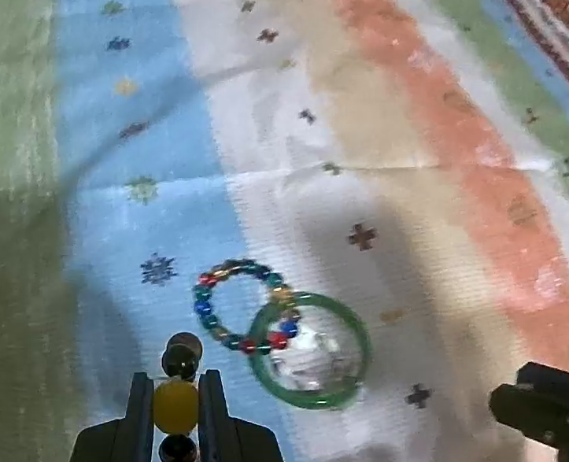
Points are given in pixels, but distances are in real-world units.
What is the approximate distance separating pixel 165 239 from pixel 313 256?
98mm

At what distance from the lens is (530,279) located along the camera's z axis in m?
0.381

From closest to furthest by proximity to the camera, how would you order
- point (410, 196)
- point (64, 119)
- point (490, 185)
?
point (64, 119), point (410, 196), point (490, 185)

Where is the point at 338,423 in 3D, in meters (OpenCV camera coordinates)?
(0.035, 0.111, 0.270)

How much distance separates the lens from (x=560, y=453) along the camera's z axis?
0.492 feet

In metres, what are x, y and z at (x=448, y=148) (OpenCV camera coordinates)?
(0.155, -0.077, 0.430)

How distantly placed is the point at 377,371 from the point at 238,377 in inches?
3.50

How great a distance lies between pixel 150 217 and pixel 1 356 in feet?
0.427

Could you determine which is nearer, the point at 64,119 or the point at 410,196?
the point at 64,119

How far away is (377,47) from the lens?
1.630ft

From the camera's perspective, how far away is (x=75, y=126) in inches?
13.14

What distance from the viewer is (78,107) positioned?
1.128ft

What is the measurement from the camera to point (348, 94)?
42.9 centimetres

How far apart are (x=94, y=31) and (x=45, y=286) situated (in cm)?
26.2

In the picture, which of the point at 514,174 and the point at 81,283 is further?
the point at 514,174

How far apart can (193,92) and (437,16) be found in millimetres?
400

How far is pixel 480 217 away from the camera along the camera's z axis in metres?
0.396

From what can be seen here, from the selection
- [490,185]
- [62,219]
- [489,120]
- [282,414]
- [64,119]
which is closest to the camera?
[282,414]

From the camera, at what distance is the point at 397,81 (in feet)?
1.534

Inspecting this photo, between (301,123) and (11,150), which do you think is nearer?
(11,150)

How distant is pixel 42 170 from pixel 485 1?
0.712 metres

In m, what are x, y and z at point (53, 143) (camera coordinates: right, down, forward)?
(-0.164, -0.067, 0.320)

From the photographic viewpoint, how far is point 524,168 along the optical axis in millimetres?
462
